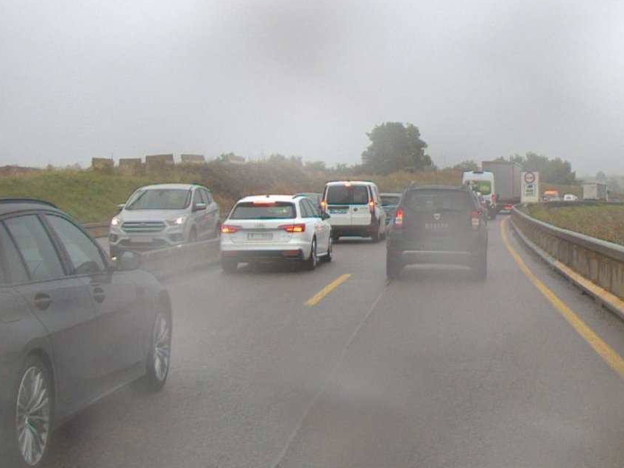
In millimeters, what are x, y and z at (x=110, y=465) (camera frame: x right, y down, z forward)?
(-1099, 1211, 6773)

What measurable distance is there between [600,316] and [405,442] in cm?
730

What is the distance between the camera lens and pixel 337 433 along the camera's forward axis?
769cm

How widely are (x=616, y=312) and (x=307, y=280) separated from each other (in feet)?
24.1

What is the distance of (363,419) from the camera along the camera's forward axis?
794 cm

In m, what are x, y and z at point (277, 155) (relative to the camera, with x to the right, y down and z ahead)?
(-0.61, -1.39, 22.26)

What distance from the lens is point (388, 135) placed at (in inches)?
800

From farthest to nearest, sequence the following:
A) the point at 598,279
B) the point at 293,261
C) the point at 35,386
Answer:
the point at 293,261
the point at 598,279
the point at 35,386

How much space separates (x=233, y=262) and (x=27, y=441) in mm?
17001

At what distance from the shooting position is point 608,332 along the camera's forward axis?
1390 centimetres

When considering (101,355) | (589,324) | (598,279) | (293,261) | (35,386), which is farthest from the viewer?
(293,261)

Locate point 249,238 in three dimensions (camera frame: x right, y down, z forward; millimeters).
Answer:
(-1135, 62, 22221)

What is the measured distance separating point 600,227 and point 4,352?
9435 mm

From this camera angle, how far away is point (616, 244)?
14.0 metres

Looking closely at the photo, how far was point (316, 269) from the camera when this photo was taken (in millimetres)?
22258

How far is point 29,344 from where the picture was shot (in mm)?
5449

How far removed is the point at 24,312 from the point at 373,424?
8.46ft

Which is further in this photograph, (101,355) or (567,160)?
(567,160)

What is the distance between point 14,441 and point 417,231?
592 inches

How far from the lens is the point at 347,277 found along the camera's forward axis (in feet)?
69.2

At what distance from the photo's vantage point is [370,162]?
2040cm

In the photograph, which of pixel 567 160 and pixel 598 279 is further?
pixel 598 279

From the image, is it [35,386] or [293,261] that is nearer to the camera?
[35,386]
